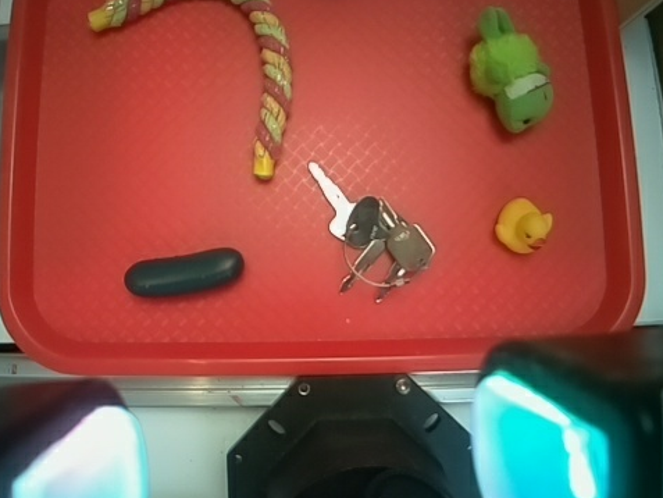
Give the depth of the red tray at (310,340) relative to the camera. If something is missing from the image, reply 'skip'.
0.279 meters
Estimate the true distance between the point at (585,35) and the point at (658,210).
0.129 meters
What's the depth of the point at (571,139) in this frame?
0.301 meters
